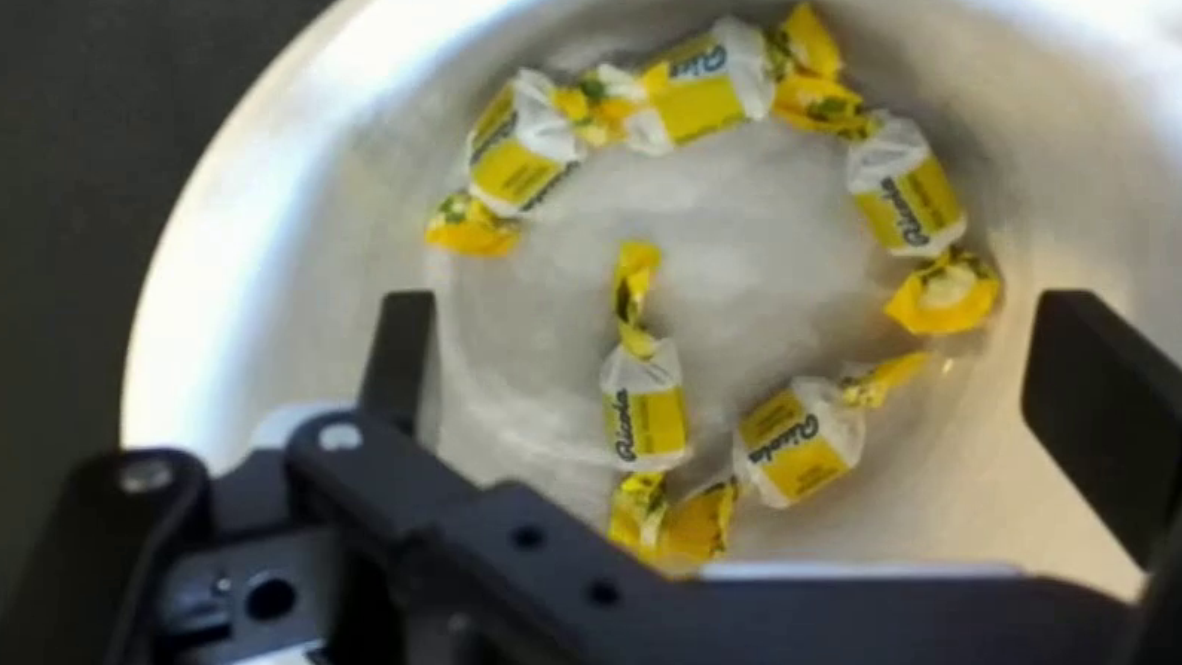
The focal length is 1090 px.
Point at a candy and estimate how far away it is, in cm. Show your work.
Position in the image: (640, 381)
Endpoints: (625, 243), (651, 471)
Size in the image = √((651 - 625)² + (471 - 243)²) = 229 px
Real size ≈ 4.2 cm
Distance = focal length × real size / size in the image = 1090 × 4.2 / 229 = 20.0 cm
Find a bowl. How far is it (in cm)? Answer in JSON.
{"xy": [1129, 98], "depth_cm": 14.4}
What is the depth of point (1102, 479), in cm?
13.9
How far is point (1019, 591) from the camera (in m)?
0.094
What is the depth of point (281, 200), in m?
0.158
